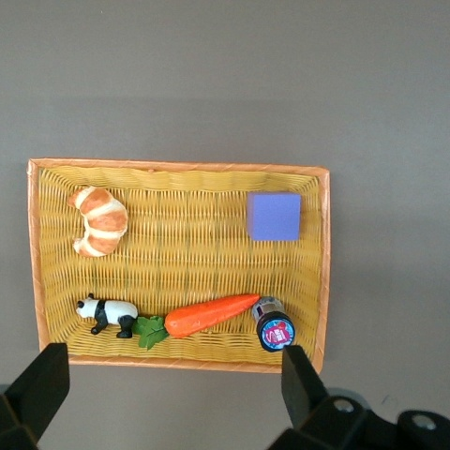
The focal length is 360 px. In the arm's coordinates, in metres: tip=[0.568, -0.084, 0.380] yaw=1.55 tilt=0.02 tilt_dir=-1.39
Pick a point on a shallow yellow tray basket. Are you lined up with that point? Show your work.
Shallow yellow tray basket: pixel (186, 252)
Spot straight below the gripper: (195, 247)
Error right in the image ≈ -0.015 m
Error up in the image ≈ -0.007 m
Image right, in the arm's axes = (cos(yaw), sin(yaw)) = (cos(1.55), sin(1.55)) = (0.021, 1.000)
Image up, in the arm's axes = (-sin(yaw), cos(yaw)) = (-1.000, 0.021)
Move = error right · image right + error up · image up = -0.015 · (0.021, 1.000) + (-0.007) · (-1.000, 0.021) = (0.007, -0.015) m
New position = tip + move = (0.568, -0.084) + (0.007, -0.015) = (0.575, -0.099) m
Distance to move = √(0.007² + (-0.015)²) = 0.017 m
Lined up (within 0.02 m)? 0.017 < 0.02, so yes
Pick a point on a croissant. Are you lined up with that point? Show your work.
Croissant: pixel (104, 213)
Spot straight below the gripper: (195, 247)
Error right in the image ≈ -0.120 m
Error up in the image ≈ 0.057 m
Image right, in the arm's axes = (cos(yaw), sin(yaw)) = (cos(1.55), sin(1.55)) = (0.021, 1.000)
Image up, in the arm's axes = (-sin(yaw), cos(yaw)) = (-1.000, 0.021)
Move = error right · image right + error up · image up = -0.120 · (0.021, 1.000) + 0.057 · (-1.000, 0.021) = (-0.060, -0.119) m
New position = tip + move = (0.568, -0.084) + (-0.060, -0.119) = (0.508, -0.203) m
Distance to move = √((-0.060)² + (-0.119)²) = 0.133 m
Lined up (within 0.02 m)? 0.133 ≥ 0.02, so no
